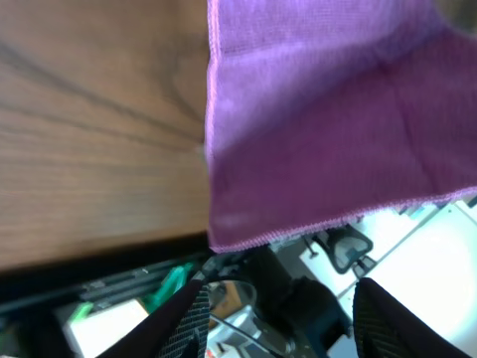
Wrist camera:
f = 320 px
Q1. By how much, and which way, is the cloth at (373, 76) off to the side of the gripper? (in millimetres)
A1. Right by 73 mm

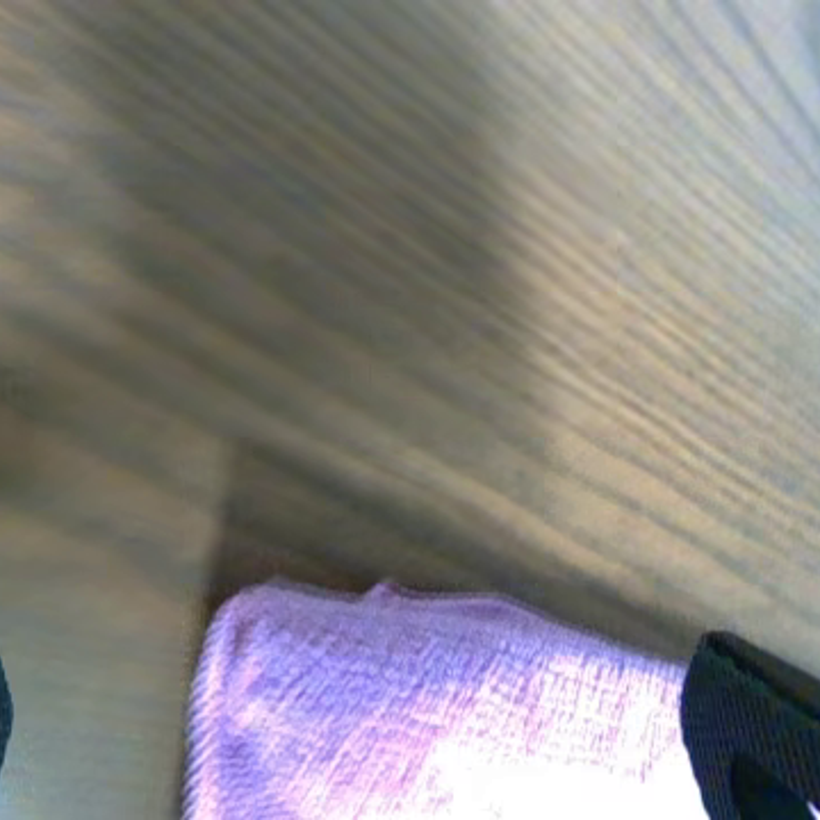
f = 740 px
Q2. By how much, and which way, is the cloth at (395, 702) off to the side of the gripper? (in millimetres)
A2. Right by 14 mm

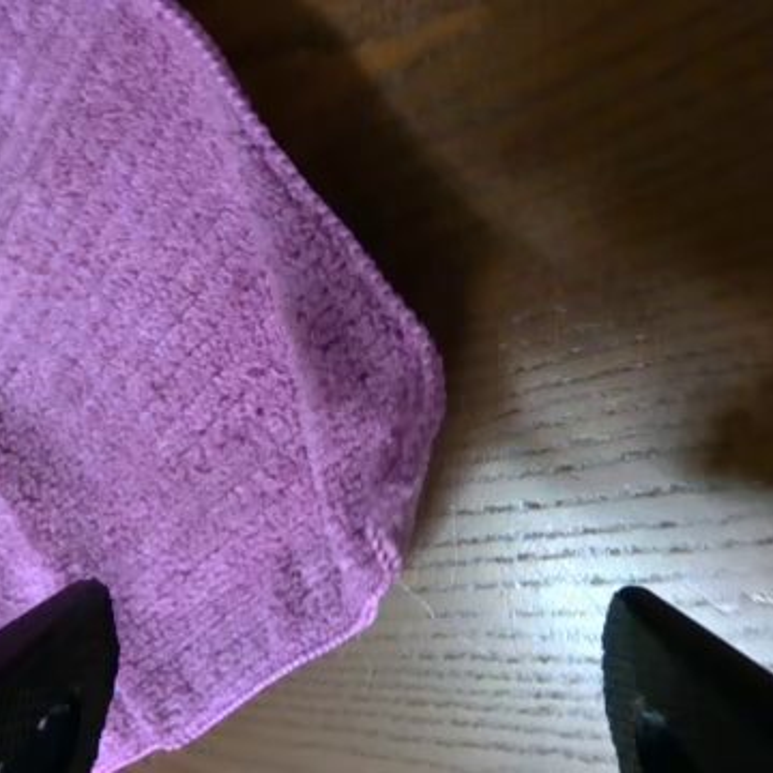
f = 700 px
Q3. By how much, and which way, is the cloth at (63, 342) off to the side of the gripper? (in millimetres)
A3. Left by 75 mm

